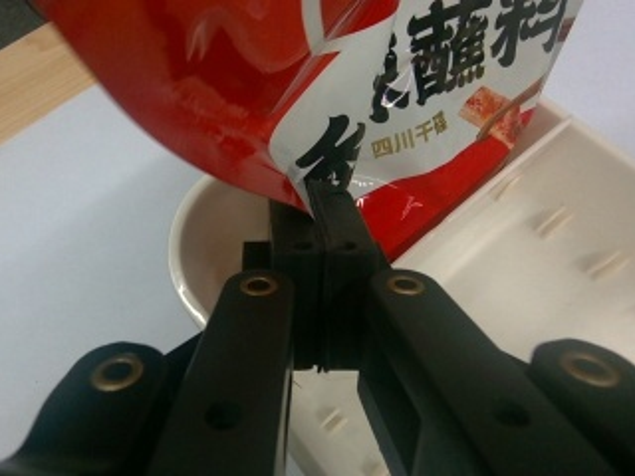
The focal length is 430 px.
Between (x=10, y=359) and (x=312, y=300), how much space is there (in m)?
0.173

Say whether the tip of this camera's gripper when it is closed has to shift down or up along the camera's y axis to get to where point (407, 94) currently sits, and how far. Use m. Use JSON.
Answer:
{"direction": "up", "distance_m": 0.035}

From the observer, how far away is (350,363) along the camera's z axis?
88 millimetres

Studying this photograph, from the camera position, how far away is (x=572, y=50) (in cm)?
24.3

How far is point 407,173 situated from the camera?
0.446 ft

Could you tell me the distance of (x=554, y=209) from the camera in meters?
0.184

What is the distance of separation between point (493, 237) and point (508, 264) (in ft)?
0.045

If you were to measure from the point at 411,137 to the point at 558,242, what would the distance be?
10.0cm

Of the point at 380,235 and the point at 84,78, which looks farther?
the point at 84,78

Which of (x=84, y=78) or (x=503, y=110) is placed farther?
(x=84, y=78)

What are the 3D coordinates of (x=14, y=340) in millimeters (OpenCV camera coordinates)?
(-140, 47, 185)

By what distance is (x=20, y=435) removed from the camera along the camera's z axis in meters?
0.170

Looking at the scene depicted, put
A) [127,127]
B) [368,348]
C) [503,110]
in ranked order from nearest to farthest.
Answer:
[368,348]
[503,110]
[127,127]

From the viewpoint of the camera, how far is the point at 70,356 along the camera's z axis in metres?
0.183

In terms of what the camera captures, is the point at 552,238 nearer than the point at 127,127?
Yes

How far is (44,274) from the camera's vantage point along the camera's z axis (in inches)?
7.77

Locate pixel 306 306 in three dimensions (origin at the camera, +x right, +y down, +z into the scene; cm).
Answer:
(-0.2, 1.4, 8.7)

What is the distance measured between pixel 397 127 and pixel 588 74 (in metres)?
0.171

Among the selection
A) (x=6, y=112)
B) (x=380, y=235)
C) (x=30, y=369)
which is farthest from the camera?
(x=6, y=112)

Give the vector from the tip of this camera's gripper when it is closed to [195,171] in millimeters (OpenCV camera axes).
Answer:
(-58, -30, 110)

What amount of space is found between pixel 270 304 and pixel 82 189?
0.614ft

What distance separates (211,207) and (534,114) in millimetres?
123

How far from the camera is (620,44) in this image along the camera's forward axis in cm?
24.4

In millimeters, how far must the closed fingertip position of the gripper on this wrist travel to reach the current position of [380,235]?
31

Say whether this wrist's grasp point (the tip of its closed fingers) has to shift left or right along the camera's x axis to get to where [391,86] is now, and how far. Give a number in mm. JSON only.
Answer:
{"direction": "right", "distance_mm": 25}

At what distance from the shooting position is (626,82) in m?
0.235

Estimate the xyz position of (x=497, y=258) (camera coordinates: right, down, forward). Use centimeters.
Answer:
(7.8, 0.9, 19.6)
